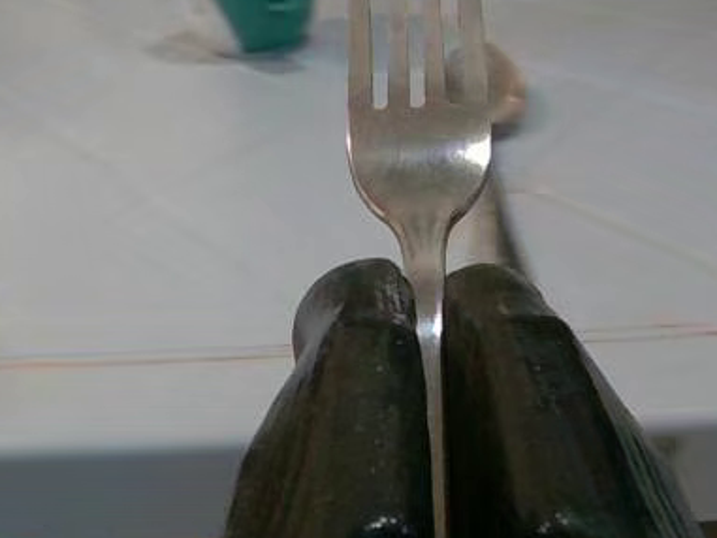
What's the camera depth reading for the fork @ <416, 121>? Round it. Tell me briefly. 12 cm, roughly.
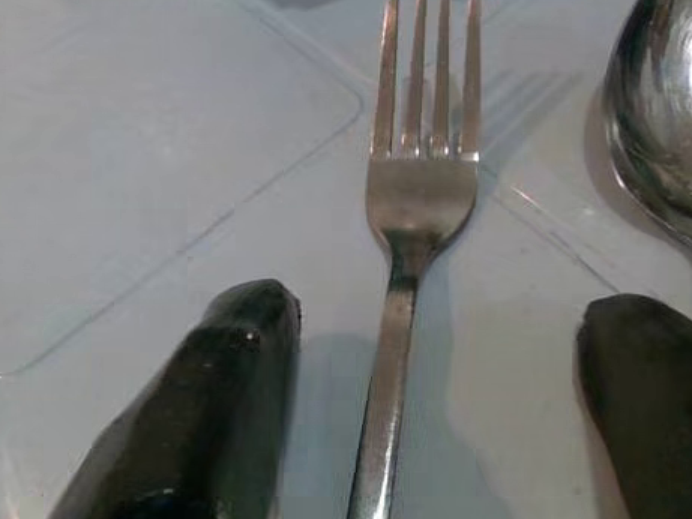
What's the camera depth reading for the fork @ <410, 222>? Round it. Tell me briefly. 12 cm, roughly.
